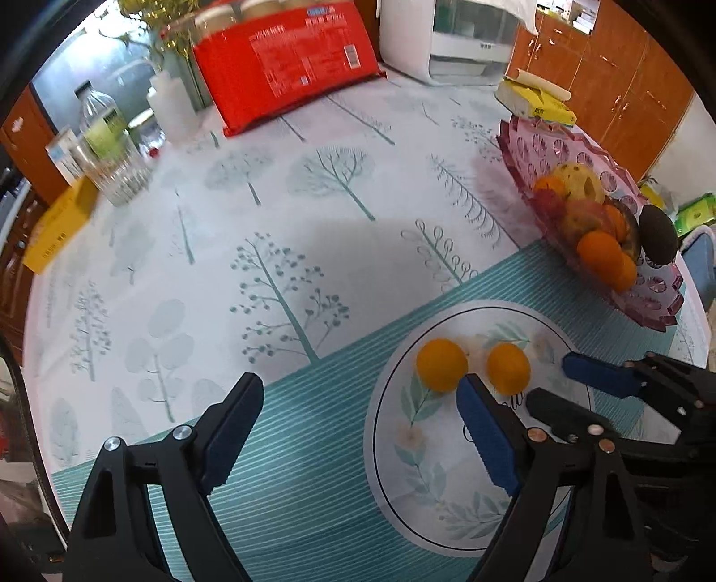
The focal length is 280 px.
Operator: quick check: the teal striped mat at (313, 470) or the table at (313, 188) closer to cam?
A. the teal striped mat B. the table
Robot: A. the teal striped mat
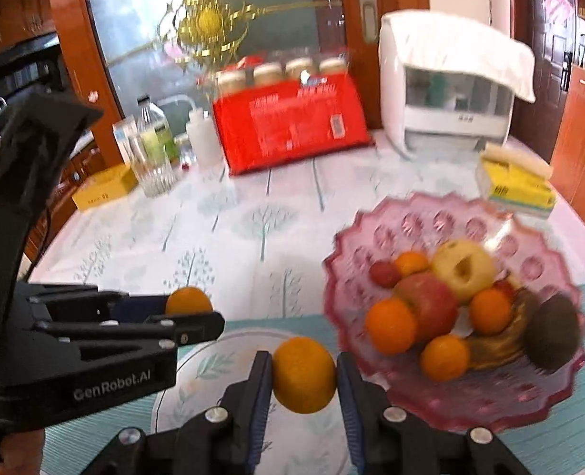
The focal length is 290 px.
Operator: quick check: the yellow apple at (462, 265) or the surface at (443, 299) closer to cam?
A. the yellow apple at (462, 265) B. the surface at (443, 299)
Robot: B. the surface at (443, 299)
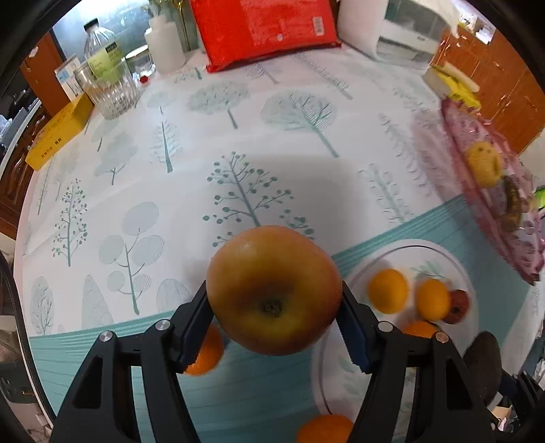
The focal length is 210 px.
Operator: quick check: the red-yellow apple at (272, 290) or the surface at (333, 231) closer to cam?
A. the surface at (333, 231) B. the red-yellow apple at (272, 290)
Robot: B. the red-yellow apple at (272, 290)
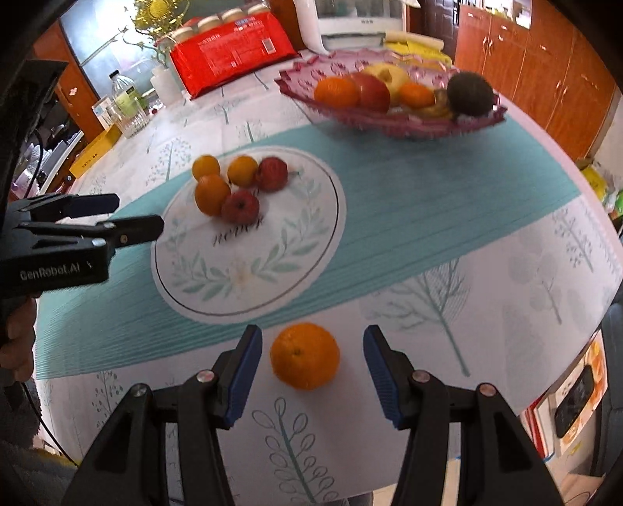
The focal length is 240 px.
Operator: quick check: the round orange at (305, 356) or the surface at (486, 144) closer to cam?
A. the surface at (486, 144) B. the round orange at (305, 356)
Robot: B. the round orange at (305, 356)
